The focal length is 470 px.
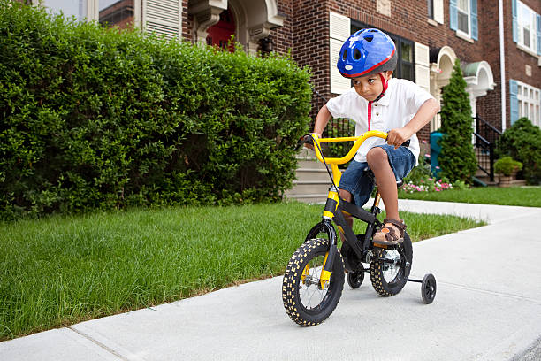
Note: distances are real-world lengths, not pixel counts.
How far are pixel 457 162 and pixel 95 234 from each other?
1041 centimetres

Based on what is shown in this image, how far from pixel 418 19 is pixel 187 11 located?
753 cm

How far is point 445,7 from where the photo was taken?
15.9 m

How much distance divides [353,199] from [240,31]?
349 inches

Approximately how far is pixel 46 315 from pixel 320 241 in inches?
55.9

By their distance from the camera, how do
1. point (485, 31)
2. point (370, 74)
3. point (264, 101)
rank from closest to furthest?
1. point (370, 74)
2. point (264, 101)
3. point (485, 31)

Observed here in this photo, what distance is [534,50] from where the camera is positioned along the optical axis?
835 inches

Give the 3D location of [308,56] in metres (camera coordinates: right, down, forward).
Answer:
(0.89, -2.95, 11.16)

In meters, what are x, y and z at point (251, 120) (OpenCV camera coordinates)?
(-0.27, -0.85, 6.67)

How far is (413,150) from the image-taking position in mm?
2711

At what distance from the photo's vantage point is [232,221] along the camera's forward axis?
502 cm

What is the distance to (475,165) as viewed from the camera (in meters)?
12.5

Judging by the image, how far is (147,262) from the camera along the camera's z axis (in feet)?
10.7

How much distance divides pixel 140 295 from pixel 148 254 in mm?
788

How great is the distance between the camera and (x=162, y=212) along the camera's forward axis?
18.0ft

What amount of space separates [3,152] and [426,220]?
4.83 meters

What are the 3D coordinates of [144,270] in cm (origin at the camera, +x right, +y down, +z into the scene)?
(-79, 56, 295)

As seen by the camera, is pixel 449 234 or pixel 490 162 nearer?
pixel 449 234

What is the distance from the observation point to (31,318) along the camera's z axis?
2.29 meters

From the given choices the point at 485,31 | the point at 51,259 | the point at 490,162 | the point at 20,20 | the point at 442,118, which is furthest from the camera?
the point at 485,31

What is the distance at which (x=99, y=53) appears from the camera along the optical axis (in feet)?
17.7

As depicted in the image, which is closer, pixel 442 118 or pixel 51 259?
pixel 51 259

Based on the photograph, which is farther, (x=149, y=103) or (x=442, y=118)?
(x=442, y=118)
